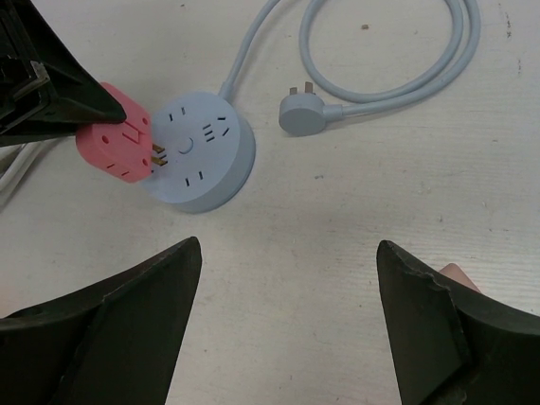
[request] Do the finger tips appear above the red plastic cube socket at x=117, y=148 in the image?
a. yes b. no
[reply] b. no
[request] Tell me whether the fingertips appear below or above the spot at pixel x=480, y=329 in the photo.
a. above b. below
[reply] a. above
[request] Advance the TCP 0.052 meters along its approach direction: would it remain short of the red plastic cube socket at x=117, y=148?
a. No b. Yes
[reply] b. Yes
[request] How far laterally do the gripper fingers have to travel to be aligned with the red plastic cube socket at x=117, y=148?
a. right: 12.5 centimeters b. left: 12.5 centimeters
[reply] b. left: 12.5 centimeters
